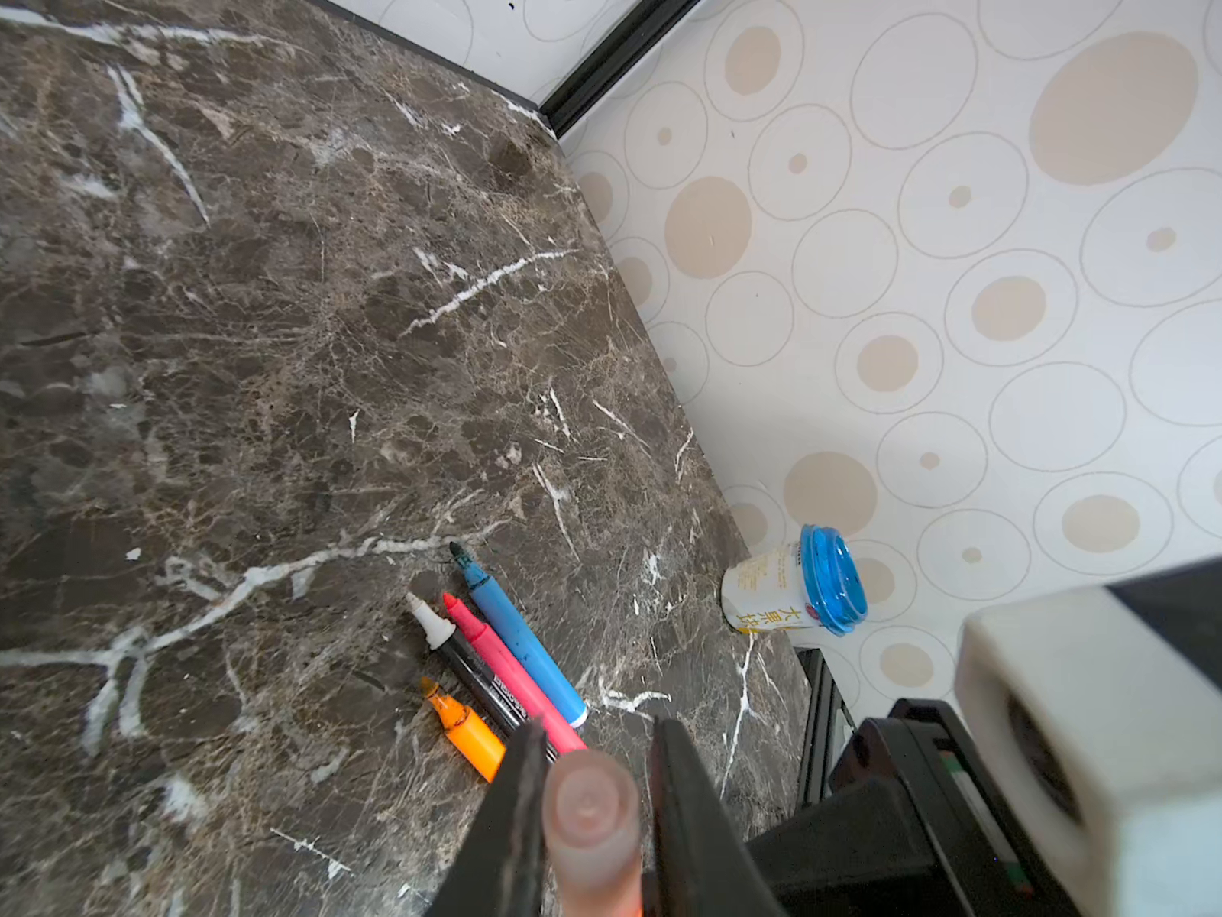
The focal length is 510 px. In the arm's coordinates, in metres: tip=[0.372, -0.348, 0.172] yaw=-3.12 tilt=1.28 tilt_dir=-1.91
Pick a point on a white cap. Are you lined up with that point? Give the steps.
White cap: pixel (438, 628)
Going straight down, the gripper lands at: (251, 806)
Gap right in the image ≈ 0.054 m
Gap up in the image ≈ 0.070 m
Image right, in the arm's axes = (cos(yaw), sin(yaw)) = (cos(-3.12), sin(-3.12)) = (-1.000, -0.022)
Image up, in the arm's axes = (-sin(yaw), cos(yaw)) = (0.022, -1.000)
Move = gap right × image right + gap up × image up = 0.054 × (-1.000, -0.022) + 0.070 × (0.022, -1.000) = (-0.052, -0.071) m
Goal = tip + move = (0.372, -0.348) + (-0.052, -0.071) = (0.320, -0.419) m
Distance to move = √((-0.052)² + (-0.071)²) = 0.088 m
Lined up (within 0.02 m)? 0.088 ≥ 0.02, so no
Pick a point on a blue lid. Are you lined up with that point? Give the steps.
Blue lid: pixel (830, 578)
Going straight down, the gripper lands at: (251, 806)
Gap right in the image ≈ 0.364 m
Gap up in the image ≈ 0.171 m
Image right, in the arm's axes = (cos(yaw), sin(yaw)) = (cos(-3.12), sin(-3.12)) = (-1.000, -0.022)
Image up, in the arm's axes = (-sin(yaw), cos(yaw)) = (0.022, -1.000)
Move = gap right × image right + gap up × image up = 0.364 × (-1.000, -0.022) + 0.171 × (0.022, -1.000) = (-0.360, -0.179) m
Goal = tip + move = (0.372, -0.348) + (-0.360, -0.179) = (0.012, -0.527) m
Distance to move = √((-0.360)² + (-0.179)²) = 0.402 m
Lined up (within 0.02 m)? 0.402 ≥ 0.02, so no
